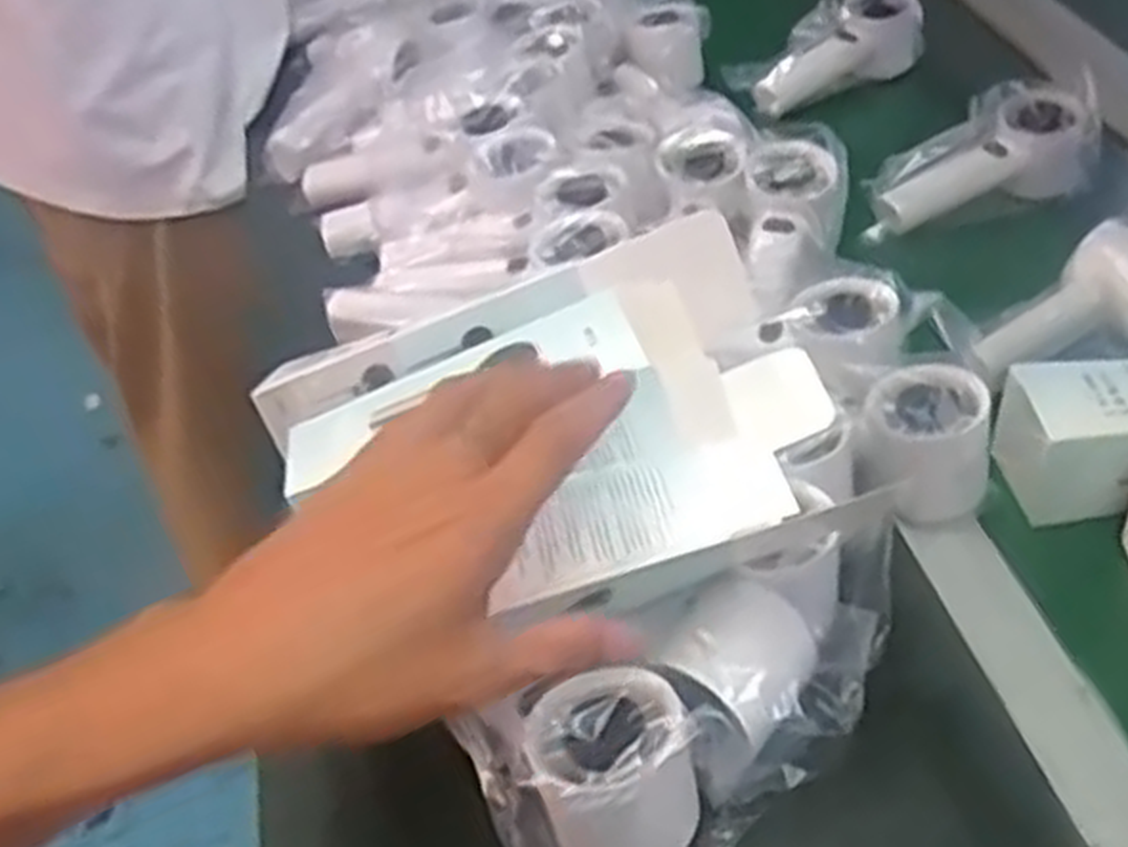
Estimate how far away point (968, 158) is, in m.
0.78
